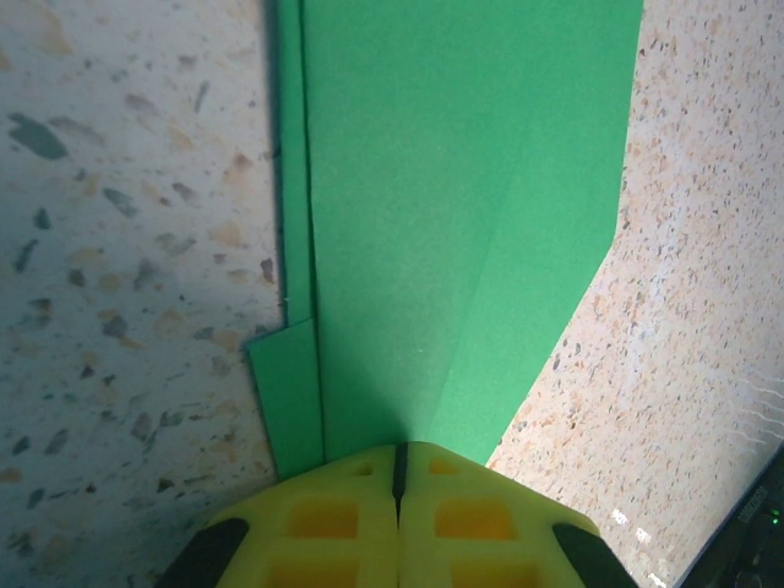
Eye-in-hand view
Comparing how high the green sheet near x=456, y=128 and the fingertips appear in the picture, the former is higher.
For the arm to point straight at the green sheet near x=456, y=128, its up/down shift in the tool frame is 2.4 inches up.
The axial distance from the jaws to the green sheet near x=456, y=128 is 0.7 inches.
